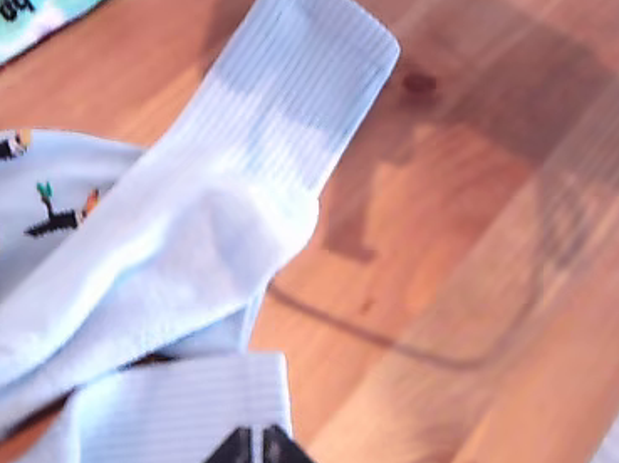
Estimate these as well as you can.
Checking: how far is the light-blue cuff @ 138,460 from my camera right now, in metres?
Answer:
0.242m
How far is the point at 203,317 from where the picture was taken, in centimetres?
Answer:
25.7cm
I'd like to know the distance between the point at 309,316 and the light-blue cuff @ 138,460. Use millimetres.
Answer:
86mm
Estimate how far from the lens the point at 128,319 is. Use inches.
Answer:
9.7in
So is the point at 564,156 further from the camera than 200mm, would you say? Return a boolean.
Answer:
true
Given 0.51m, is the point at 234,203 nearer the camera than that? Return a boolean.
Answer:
true
